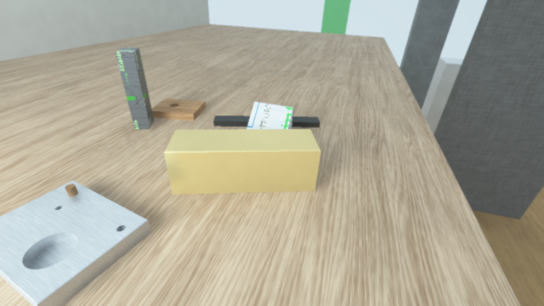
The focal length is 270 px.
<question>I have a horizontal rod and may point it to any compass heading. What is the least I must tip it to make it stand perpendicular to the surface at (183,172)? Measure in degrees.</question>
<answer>0°</answer>
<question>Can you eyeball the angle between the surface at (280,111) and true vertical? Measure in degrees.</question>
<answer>45°</answer>
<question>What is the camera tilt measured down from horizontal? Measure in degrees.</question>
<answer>31°</answer>
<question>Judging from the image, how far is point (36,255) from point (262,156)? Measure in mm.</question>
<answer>169 millimeters</answer>
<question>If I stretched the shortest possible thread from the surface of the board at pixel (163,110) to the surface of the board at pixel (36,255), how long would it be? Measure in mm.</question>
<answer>167 millimeters</answer>
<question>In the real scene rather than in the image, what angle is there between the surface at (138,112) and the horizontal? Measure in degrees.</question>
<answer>90°</answer>
